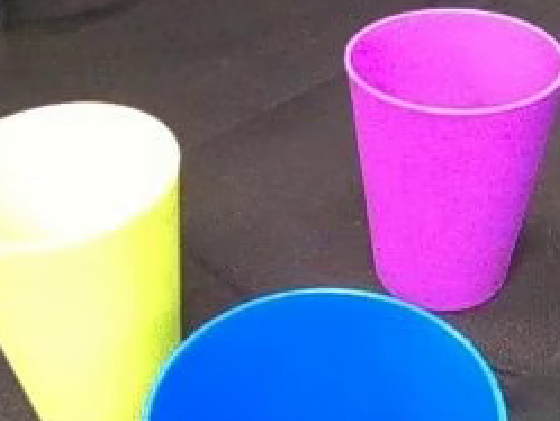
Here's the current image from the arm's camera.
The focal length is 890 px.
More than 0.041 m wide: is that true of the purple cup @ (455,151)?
yes

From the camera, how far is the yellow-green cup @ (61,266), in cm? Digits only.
20.0

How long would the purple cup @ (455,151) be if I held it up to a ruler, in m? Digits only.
0.096

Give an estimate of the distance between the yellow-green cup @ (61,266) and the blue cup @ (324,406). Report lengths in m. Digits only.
0.066

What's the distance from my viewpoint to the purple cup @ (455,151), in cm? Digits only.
24.0

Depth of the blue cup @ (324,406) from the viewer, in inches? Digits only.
7.3

